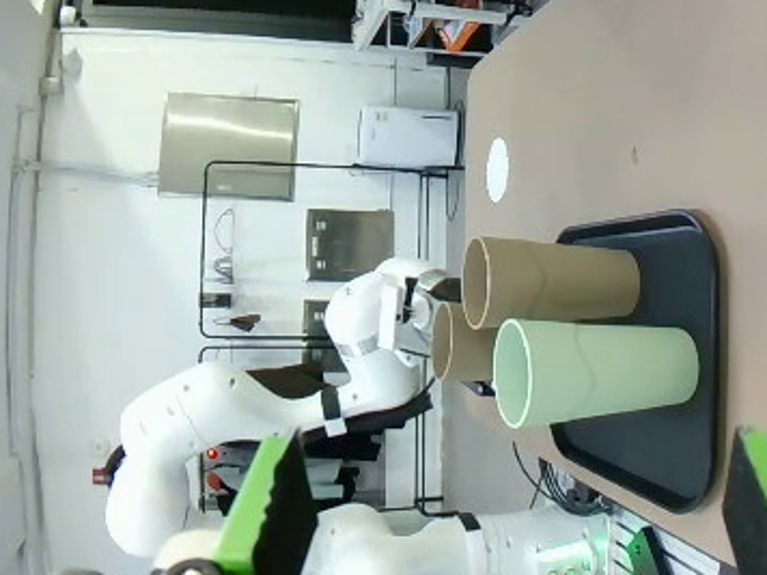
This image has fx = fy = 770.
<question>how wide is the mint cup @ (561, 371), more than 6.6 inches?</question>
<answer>No</answer>
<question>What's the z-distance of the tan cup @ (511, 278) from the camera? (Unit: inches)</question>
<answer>27 inches</answer>
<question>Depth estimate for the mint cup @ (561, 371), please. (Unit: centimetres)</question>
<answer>58 centimetres</answer>
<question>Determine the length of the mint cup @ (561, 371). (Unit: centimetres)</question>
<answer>17 centimetres</answer>
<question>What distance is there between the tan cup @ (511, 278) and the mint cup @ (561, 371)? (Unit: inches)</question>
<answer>5 inches</answer>
